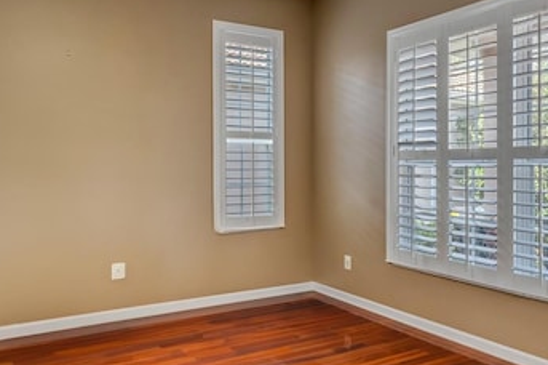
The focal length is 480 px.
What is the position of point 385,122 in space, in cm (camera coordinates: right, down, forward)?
(87, -47, 387)

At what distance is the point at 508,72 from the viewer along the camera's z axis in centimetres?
297

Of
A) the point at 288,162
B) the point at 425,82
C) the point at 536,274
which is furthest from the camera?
the point at 288,162

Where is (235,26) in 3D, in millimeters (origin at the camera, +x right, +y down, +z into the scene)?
(-340, -1341, 4120)

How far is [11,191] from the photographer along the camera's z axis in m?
3.22

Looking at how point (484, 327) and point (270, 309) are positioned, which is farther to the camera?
point (270, 309)

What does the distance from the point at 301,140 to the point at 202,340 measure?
207 cm

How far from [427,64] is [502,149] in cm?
84

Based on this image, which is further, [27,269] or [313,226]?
[313,226]

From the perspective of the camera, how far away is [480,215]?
317 cm

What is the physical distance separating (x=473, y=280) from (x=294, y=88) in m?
2.26

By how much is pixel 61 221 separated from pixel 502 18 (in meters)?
3.20

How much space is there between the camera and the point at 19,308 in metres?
3.28

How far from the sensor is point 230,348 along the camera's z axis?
127 inches

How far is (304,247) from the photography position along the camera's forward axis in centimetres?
463

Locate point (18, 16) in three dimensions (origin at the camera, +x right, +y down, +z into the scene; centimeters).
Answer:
(-177, -114, 320)

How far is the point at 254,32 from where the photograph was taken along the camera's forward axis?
4238mm

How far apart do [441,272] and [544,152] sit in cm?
107

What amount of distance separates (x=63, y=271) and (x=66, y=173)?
2.32 feet

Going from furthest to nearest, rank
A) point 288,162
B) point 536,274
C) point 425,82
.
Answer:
point 288,162, point 425,82, point 536,274

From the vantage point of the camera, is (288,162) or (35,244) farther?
(288,162)

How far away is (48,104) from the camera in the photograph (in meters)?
3.33

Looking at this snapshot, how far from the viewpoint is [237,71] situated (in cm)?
414
